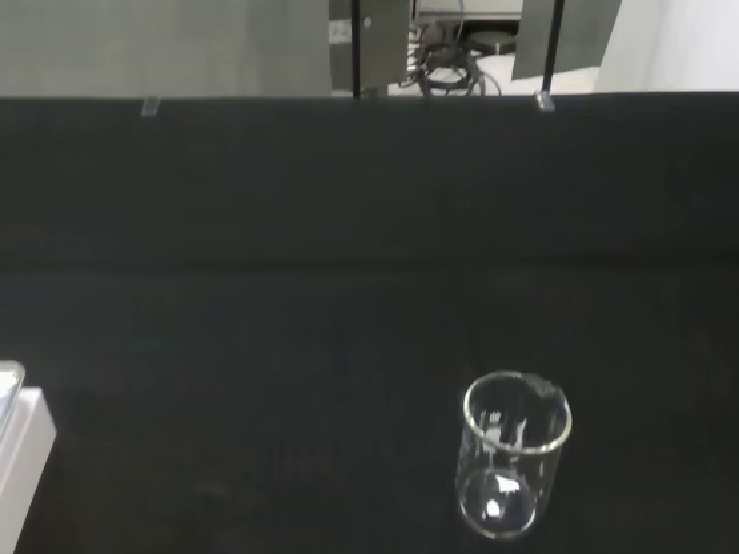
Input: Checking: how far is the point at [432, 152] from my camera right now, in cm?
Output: 98.9
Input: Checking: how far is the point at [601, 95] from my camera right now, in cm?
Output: 110.4
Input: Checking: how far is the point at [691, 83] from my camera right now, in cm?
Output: 164.8
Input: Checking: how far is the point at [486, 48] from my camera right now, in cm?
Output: 283.5
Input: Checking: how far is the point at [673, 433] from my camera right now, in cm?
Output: 66.5
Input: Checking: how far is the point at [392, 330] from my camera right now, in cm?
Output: 74.9
